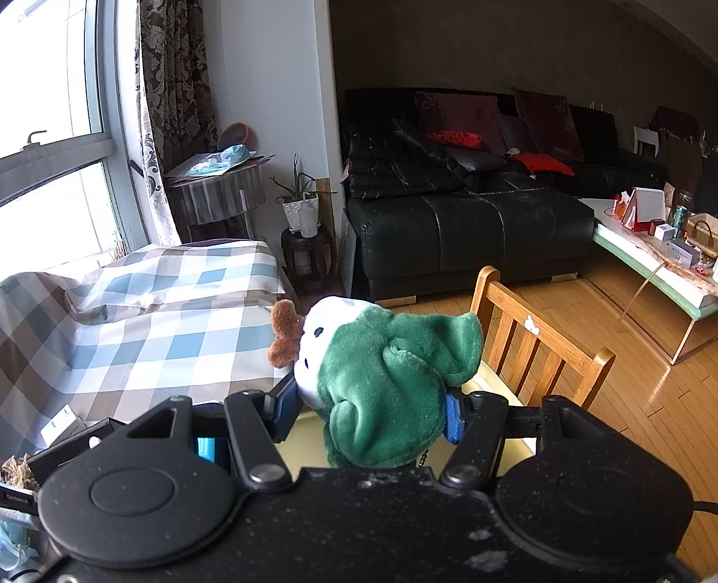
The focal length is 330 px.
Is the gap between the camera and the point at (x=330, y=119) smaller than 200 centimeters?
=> Yes.
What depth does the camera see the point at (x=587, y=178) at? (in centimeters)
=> 169.0 centimeters.
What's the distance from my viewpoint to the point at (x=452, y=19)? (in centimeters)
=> 183.7 centimeters.
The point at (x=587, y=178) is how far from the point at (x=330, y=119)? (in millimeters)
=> 1618 millimeters.
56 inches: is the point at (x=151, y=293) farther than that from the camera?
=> No.
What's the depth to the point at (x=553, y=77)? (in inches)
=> 82.9 inches.
